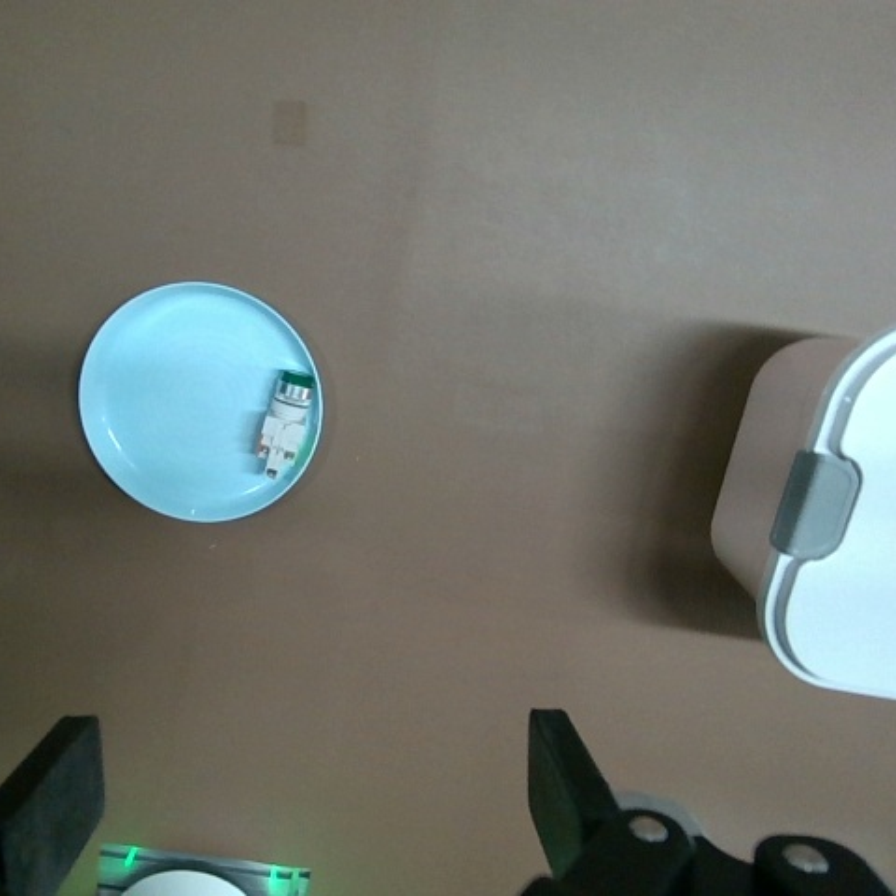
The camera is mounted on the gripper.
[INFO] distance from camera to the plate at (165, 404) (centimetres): 56.3
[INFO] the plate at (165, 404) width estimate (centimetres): 18.8
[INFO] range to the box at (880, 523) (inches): 17.0
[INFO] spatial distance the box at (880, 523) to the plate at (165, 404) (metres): 0.491
